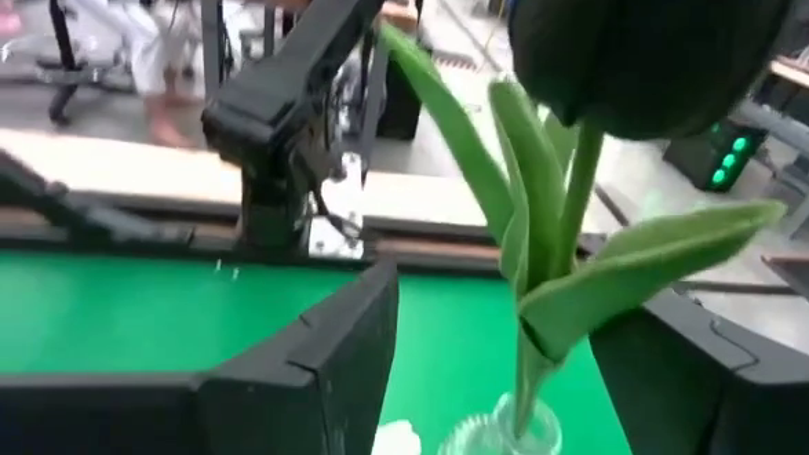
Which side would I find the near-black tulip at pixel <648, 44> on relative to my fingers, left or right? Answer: Right
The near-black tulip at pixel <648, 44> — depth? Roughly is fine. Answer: ~6 centimetres
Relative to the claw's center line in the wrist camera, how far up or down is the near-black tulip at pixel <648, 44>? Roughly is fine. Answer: Up by 6 centimetres
